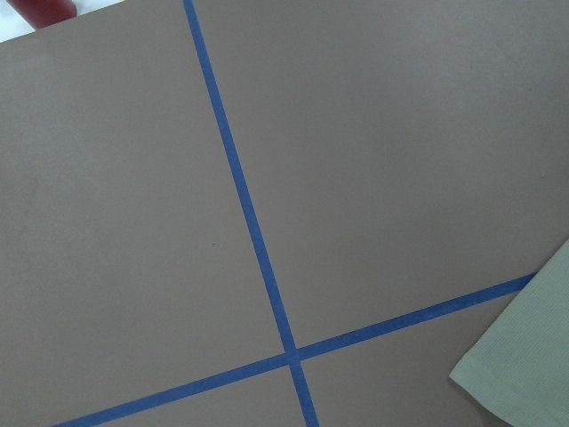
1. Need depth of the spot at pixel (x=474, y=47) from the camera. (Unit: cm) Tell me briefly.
The camera is separated from the spot at pixel (x=474, y=47) by 39.8 centimetres.
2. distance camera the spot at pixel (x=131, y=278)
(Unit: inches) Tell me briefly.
The spot at pixel (x=131, y=278) lies at roughly 14.7 inches from the camera.
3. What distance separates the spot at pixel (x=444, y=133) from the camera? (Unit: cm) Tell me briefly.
The spot at pixel (x=444, y=133) appears at a camera distance of 38.1 centimetres.
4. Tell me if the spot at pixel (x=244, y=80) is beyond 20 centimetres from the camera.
yes
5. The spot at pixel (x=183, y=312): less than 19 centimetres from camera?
no
